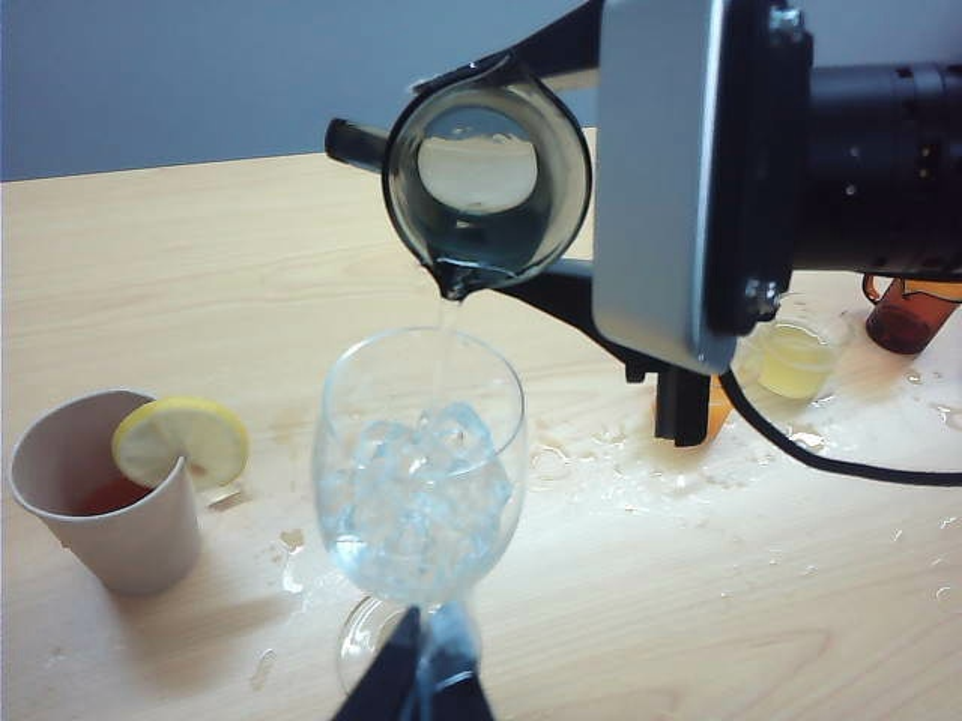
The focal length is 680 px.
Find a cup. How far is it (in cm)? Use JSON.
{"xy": [139, 544], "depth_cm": 32.4}
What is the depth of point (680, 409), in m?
0.223
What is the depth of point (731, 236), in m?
0.114
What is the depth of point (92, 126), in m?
0.686
